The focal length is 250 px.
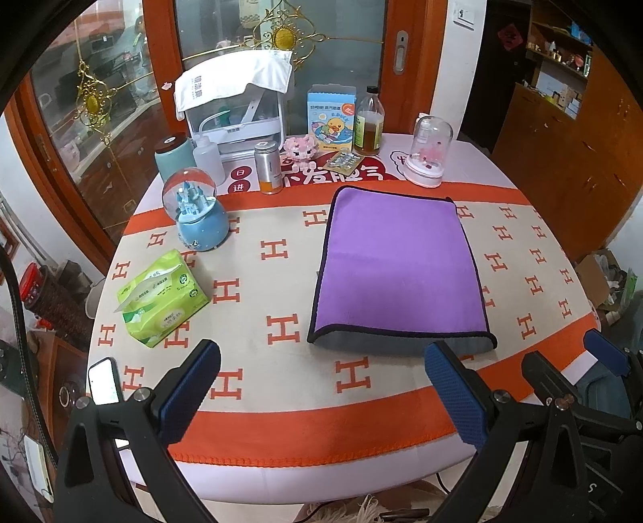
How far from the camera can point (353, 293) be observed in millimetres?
375

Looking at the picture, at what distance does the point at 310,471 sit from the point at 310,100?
73.0 centimetres

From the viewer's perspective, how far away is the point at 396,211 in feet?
1.57

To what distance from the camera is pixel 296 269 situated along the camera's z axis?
0.40 metres

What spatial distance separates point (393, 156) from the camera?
63.0cm

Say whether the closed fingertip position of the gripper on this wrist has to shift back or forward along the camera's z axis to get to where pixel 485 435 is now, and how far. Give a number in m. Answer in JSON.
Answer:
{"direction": "back", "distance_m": 0.079}

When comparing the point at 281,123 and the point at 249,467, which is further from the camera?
the point at 281,123

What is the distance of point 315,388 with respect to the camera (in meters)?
0.30

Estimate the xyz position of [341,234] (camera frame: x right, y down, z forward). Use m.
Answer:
(0.039, -0.068, 0.441)

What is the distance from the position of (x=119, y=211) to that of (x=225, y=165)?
732 millimetres

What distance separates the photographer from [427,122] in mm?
438

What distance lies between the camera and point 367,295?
373 millimetres

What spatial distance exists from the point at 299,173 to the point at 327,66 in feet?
1.28

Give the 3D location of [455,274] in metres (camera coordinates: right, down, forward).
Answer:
(0.242, 0.004, 0.395)

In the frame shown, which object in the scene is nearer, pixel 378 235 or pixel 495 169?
pixel 378 235

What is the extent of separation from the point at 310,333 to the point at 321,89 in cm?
56.3

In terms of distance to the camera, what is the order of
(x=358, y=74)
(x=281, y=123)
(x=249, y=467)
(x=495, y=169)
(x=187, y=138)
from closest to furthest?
1. (x=249, y=467)
2. (x=187, y=138)
3. (x=281, y=123)
4. (x=358, y=74)
5. (x=495, y=169)

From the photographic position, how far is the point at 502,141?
1.59 meters

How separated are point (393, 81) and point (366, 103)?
236mm

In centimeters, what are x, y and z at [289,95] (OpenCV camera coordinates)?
(-8.9, -51.3, 58.3)

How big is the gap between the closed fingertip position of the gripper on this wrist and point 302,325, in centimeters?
22.5

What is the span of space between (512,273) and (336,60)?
2.430ft

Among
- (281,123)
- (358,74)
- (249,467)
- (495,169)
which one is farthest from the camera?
(495,169)

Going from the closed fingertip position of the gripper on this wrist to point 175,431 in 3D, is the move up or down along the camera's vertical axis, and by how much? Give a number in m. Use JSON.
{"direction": "down", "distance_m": 0.020}

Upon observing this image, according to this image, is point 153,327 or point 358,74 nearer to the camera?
point 153,327

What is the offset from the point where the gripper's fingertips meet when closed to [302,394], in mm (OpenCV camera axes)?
(-22, 123, 163)

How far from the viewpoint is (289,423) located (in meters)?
0.27
